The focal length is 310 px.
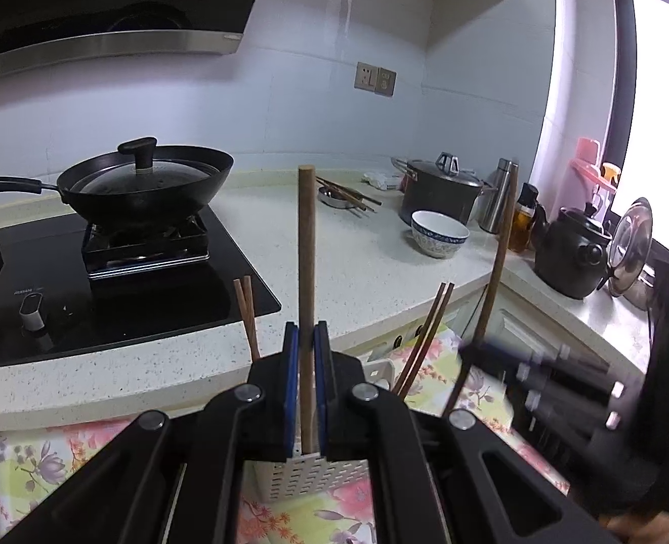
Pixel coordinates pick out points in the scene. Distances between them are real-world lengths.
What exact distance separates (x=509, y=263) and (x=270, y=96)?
77.3cm

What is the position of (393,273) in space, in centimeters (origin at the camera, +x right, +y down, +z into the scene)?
(10.8, 0.4, 56.7)

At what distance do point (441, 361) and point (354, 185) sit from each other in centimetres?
69.8

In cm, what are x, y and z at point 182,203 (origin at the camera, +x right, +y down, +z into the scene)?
(-21.1, -9.4, 39.3)

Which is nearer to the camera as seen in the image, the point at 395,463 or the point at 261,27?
the point at 395,463

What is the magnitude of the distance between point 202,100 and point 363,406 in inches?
31.85

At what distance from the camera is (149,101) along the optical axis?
57.0cm

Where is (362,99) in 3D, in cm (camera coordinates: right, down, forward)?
(10.3, -56.2, 91.4)

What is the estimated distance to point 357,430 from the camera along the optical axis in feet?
0.241

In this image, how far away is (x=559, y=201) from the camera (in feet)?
2.519

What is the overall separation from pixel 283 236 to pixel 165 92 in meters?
0.471

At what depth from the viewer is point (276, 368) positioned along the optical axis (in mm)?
94

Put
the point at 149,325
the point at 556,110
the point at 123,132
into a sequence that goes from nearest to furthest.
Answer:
the point at 149,325
the point at 123,132
the point at 556,110

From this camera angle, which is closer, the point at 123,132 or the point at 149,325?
the point at 149,325

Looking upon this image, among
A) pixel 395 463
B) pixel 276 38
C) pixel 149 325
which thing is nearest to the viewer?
pixel 395 463

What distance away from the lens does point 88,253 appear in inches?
13.96

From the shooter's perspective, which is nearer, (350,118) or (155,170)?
(155,170)

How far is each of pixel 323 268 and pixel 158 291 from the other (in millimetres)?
276

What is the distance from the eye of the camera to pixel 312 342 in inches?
5.01

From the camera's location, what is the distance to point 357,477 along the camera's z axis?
11.91 inches

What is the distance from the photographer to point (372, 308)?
18.37 inches

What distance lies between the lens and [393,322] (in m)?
0.476

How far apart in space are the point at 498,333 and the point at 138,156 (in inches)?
35.45
